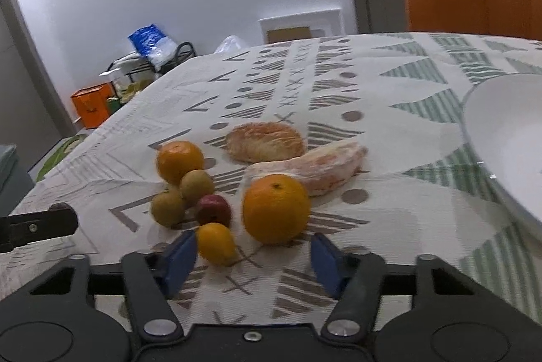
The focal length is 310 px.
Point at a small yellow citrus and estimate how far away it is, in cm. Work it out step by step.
Pixel: (217, 242)
Edge pixels: (210, 222), (222, 266)
Span in the image = √((222 - 210)² + (266 - 222)²) = 46 px
Actual span ≈ 2.6 cm
Distance = focal length · actual span / span in the image = 310 · 2.6 / 46 = 17.5 cm
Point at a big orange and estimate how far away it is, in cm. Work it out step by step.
Pixel: (276, 209)
Edge pixels: (276, 174), (276, 244)
Span in the image = 244 - 174 = 70 px
Actual span ≈ 4.0 cm
Distance = focal length · actual span / span in the image = 310 · 4.0 / 70 = 17.7 cm
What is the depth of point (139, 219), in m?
0.231
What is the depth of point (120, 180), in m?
0.277
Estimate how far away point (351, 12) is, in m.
1.442
